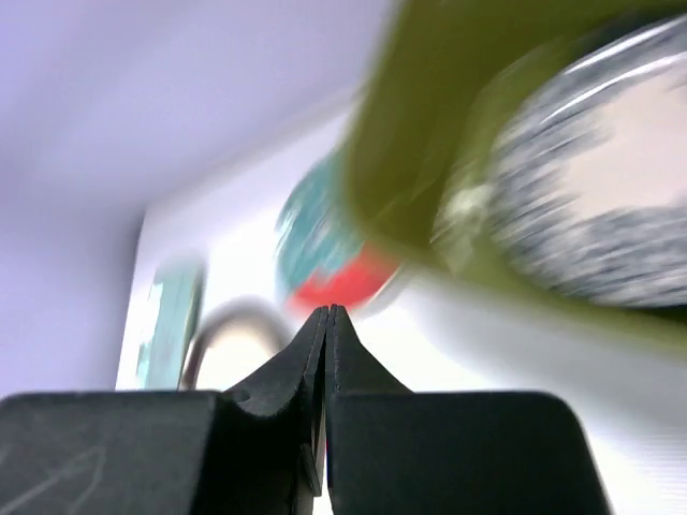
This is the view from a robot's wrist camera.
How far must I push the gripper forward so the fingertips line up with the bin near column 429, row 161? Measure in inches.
roughly 8.1 inches
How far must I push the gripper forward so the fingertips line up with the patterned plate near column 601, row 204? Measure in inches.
roughly 5.1 inches
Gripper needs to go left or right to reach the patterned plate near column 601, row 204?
right
